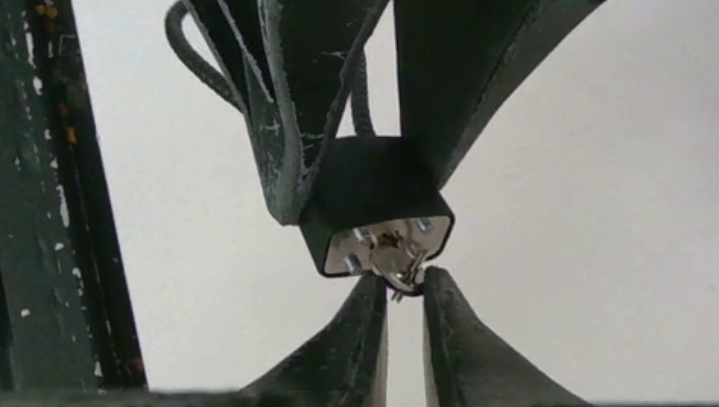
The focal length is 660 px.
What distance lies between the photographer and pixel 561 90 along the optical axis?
382mm

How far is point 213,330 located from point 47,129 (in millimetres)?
149

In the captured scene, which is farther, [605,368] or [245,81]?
[605,368]

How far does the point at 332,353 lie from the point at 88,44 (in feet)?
1.156

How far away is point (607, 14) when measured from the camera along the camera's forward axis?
1.280 ft

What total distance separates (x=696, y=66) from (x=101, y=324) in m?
0.376

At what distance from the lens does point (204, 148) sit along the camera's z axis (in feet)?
1.250

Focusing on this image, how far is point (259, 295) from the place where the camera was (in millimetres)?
364

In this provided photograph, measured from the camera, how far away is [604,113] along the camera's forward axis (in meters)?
0.378

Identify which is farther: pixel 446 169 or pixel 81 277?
pixel 81 277

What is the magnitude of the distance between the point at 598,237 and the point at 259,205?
193mm

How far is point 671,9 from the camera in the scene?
15.34 inches

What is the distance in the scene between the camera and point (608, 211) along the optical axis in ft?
1.206

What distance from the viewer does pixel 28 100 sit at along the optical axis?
387mm

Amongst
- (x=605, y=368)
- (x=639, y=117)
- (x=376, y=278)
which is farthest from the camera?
(x=639, y=117)

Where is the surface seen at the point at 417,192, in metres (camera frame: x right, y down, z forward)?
(0.014, -0.003, 0.157)

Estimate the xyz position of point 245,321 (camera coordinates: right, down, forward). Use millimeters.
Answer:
(-61, 64, 362)

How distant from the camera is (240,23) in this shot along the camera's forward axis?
0.411 ft

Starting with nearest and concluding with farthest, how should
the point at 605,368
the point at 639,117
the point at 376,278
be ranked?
the point at 376,278
the point at 605,368
the point at 639,117

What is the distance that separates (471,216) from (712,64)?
177 millimetres

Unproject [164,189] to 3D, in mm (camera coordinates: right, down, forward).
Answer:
(-109, -8, 377)

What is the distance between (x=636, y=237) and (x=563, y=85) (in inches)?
3.89
